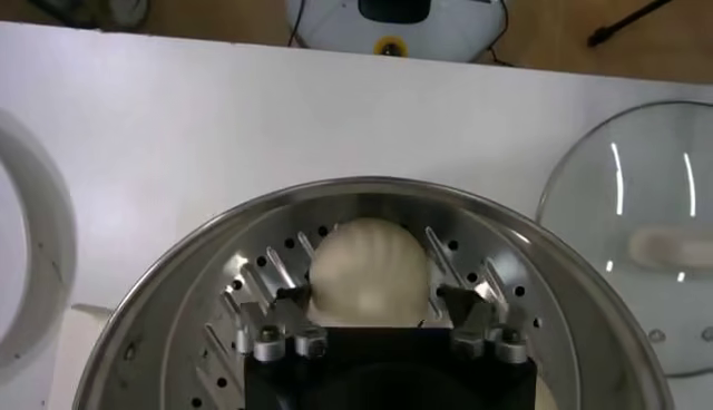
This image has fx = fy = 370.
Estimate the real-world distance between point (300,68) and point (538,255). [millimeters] About 294 millimeters.
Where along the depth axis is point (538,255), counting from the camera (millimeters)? 226 millimeters from the camera.
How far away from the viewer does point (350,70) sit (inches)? Point (350,70) sits about 15.1 inches away.
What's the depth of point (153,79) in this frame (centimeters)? The depth is 38.4 centimeters.
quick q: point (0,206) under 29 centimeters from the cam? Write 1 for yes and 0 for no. 0
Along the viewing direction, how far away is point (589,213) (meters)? Roughly 0.384 meters.
